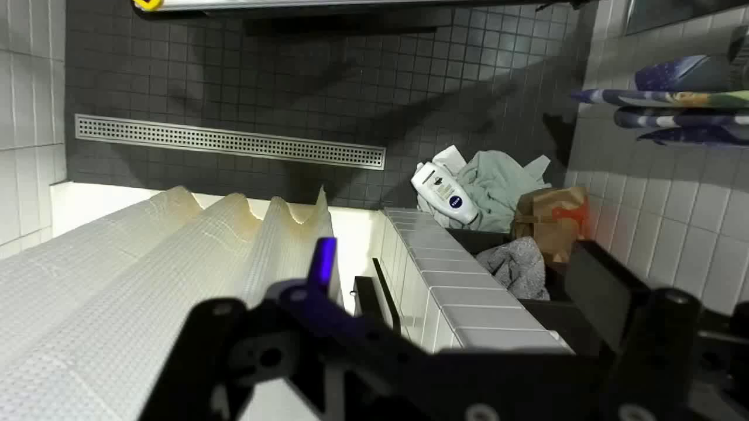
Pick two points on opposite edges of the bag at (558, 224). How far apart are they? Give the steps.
Actual span ≈ 23.5 cm
Opposite edges: (512, 226), (587, 223)
Apparent span = sqrt((587 - 512)^2 + (226 - 223)^2) = 75 px
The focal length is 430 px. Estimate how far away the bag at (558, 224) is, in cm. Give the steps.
Depth = focal length * actual span / apparent span = 430 * 23.5 / 75 = 134.7 cm
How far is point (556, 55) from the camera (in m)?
1.513
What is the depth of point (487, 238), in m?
1.446
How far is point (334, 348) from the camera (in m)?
0.091
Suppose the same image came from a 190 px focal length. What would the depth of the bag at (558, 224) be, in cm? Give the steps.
Depth = focal length * actual span / apparent span = 190 * 23.5 / 75 = 59.5 cm
